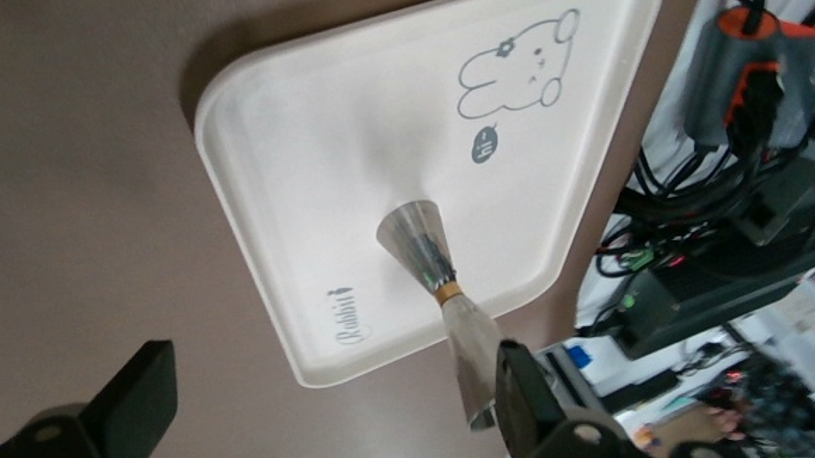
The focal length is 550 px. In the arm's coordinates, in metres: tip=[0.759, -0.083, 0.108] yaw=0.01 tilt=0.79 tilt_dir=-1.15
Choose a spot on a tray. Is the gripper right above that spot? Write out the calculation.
Tray: pixel (295, 134)
Going straight down, the gripper lands at: (248, 151)
Gap right in the image ≈ 0.021 m
Gap up in the image ≈ 0.002 m
Image right, in the arm's axes = (cos(yaw), sin(yaw)) = (cos(0.01), sin(0.01)) = (1.000, 0.010)
Image up, in the arm's axes = (-sin(yaw), cos(yaw)) = (-0.010, 1.000)
Move = gap right × image right + gap up × image up = 0.021 × (1.000, 0.010) + 0.002 × (-0.010, 1.000) = (0.021, 0.002) m
New position = tip + move = (0.759, -0.083) + (0.021, 0.002) = (0.780, -0.081) m
Length of the move = √(0.021² + 0.002²) = 0.021 m
Lined up (within 0.02 m)? 0.021 ≥ 0.02, so no
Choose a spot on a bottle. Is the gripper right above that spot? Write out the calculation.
Bottle: pixel (440, 283)
Going straight down, the gripper lands at: (248, 151)
Gap right in the image ≈ 0.076 m
Gap up in the image ≈ -0.087 m
Image right, in the arm's axes = (cos(yaw), sin(yaw)) = (cos(0.01), sin(0.01)) = (1.000, 0.010)
Image up, in the arm's axes = (-sin(yaw), cos(yaw)) = (-0.010, 1.000)
Move = gap right × image right + gap up × image up = 0.076 × (1.000, 0.010) + (-0.087) × (-0.010, 1.000) = (0.077, -0.086) m
New position = tip + move = (0.759, -0.083) + (0.077, -0.086) = (0.836, -0.169) m
Length of the move = √(0.077² + (-0.086)²) = 0.115 m
Lined up (within 0.02 m)? 0.115 ≥ 0.02, so no
